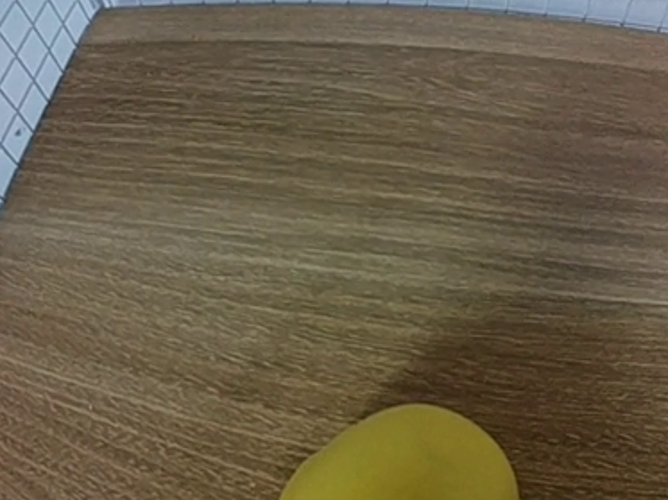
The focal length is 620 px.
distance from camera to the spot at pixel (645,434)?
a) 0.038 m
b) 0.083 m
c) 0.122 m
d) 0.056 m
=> c) 0.122 m
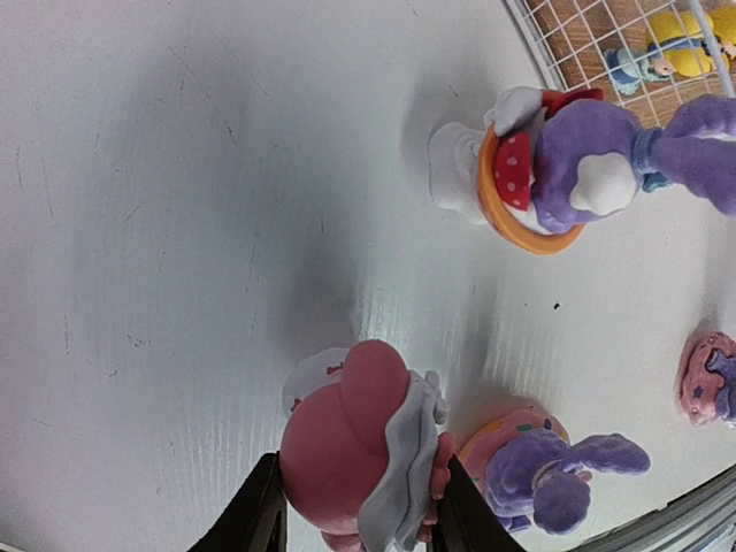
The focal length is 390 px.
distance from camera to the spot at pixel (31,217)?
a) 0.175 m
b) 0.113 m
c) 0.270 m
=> b) 0.113 m
